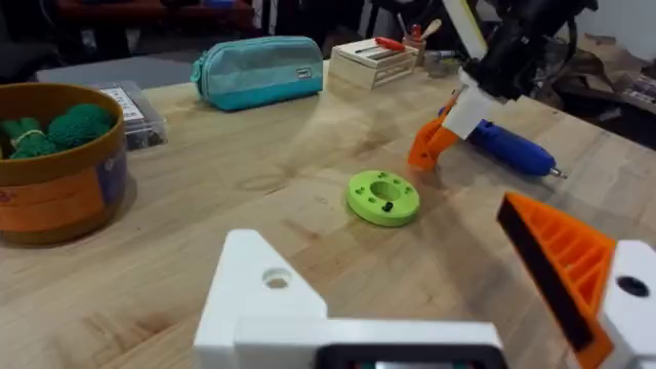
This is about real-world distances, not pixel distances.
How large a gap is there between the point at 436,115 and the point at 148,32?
1348mm

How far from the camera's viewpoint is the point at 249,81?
23.66 inches

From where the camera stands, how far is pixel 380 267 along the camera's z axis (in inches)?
15.31

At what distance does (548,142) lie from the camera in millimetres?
714

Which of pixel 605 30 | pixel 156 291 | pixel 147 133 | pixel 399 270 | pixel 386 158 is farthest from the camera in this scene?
pixel 605 30

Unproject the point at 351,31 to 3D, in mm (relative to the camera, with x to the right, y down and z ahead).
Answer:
(171, -1032, 2455)

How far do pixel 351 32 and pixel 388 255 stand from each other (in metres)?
2.329

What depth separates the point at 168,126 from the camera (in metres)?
0.542

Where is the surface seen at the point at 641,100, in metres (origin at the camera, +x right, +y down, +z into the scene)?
(1.150, -0.318, 1.358)

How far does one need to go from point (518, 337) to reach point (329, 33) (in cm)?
235.6

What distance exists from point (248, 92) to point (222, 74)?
0.052 meters

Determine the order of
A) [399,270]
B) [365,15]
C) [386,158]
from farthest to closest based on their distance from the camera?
[365,15] > [386,158] > [399,270]

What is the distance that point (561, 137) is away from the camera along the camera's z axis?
29.27 inches

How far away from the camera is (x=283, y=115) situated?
625mm

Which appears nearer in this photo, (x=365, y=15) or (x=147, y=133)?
(x=147, y=133)

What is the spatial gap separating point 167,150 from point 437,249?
36.4 centimetres

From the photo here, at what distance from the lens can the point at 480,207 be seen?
0.503 m

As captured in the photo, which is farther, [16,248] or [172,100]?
[172,100]

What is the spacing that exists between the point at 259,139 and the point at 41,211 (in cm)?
28.8

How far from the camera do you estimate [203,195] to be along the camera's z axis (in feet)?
1.426

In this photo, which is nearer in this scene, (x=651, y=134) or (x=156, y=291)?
(x=156, y=291)

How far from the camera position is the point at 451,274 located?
39.7 centimetres

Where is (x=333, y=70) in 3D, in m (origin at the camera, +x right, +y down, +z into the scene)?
(0.019, -0.256, 0.811)
